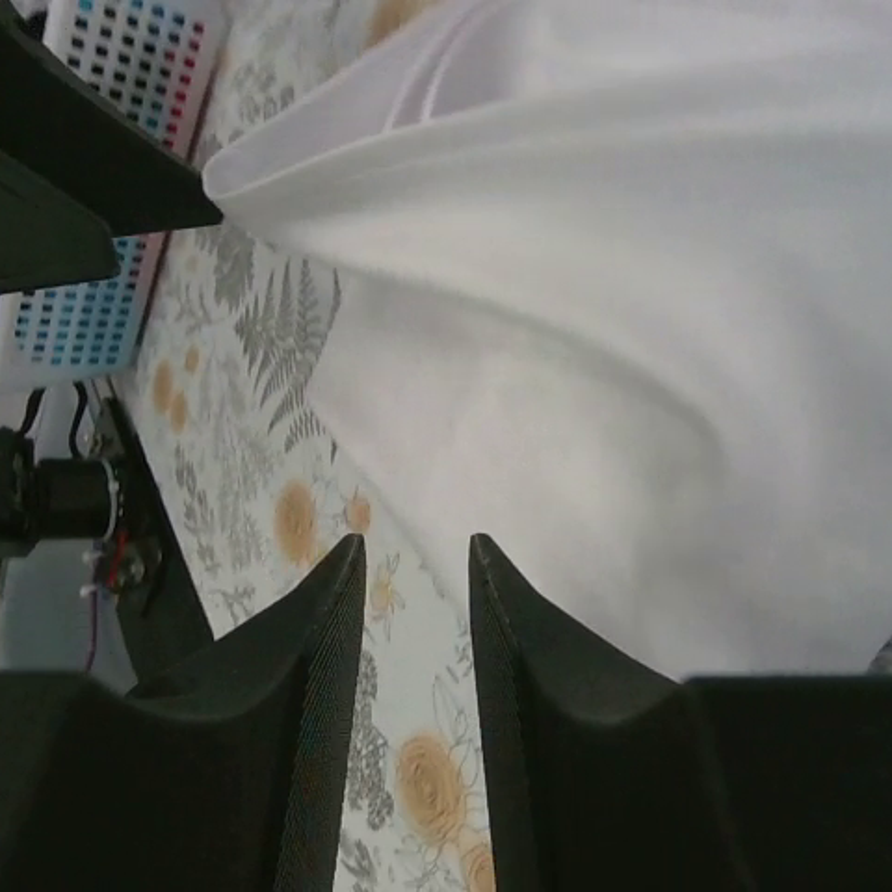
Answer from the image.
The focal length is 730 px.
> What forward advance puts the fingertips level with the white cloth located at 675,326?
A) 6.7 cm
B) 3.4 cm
A) 6.7 cm
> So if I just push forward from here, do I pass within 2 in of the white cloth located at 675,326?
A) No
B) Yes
A) No
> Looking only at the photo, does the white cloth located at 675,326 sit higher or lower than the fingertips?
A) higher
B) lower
A) higher
